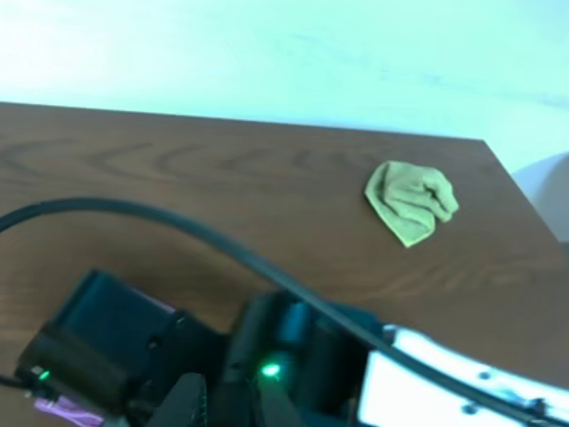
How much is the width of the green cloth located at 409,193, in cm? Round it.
I'd say 12 cm.
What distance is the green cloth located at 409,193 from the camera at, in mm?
Depth: 730 mm.
